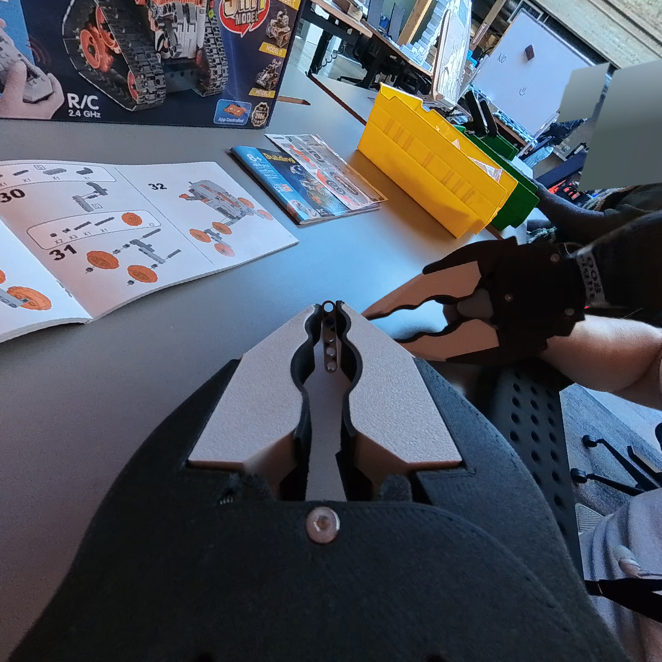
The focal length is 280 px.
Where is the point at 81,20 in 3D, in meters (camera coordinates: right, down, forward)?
(-0.173, -0.215, 0.192)

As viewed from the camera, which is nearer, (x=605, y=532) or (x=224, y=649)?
(x=224, y=649)

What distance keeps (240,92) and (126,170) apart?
185mm

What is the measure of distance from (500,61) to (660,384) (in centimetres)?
390.9

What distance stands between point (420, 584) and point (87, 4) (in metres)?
0.349

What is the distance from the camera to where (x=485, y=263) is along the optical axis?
21.1 centimetres

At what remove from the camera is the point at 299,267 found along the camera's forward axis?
261 mm

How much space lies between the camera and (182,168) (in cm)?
26.0

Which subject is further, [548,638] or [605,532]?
[605,532]

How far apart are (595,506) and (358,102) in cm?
209.3

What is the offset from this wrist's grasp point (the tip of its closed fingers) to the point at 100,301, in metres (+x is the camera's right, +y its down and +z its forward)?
(-0.130, -0.002, 0.004)

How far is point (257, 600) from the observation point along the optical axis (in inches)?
1.65

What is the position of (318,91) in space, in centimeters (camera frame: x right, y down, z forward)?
(-3.0, -56.2, 65.0)

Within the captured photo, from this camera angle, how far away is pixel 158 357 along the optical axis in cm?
15.8

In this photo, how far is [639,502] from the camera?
24.6 cm

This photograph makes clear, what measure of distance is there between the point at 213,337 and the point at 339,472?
11.6cm

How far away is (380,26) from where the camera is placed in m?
3.571

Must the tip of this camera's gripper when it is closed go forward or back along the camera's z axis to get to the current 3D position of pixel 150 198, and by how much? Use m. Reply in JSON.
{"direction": "forward", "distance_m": 0.067}

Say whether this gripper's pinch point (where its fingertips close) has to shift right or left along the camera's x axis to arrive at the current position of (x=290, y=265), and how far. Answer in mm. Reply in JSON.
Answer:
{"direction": "left", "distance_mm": 37}

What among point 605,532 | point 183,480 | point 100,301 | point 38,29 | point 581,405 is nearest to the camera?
point 183,480

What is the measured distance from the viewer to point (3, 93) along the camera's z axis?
0.190 meters

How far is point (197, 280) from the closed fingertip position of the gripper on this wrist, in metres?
0.109

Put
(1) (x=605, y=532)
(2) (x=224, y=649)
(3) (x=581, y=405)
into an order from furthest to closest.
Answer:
(3) (x=581, y=405)
(1) (x=605, y=532)
(2) (x=224, y=649)

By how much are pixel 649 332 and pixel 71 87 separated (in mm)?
601

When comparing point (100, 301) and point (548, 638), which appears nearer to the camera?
point (548, 638)

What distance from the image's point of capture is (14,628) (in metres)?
0.091

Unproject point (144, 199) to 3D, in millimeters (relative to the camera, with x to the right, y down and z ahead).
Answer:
(-144, -101, 215)
